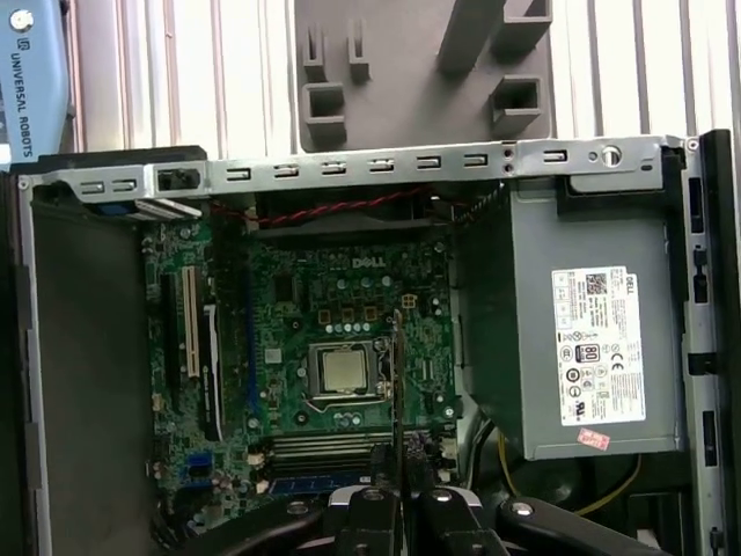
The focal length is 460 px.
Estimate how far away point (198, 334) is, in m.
0.300
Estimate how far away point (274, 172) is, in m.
0.211
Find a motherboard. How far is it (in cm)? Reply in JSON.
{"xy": [271, 336], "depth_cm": 36.9}
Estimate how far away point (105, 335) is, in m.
0.306
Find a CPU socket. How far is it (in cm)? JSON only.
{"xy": [343, 367], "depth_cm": 36.3}
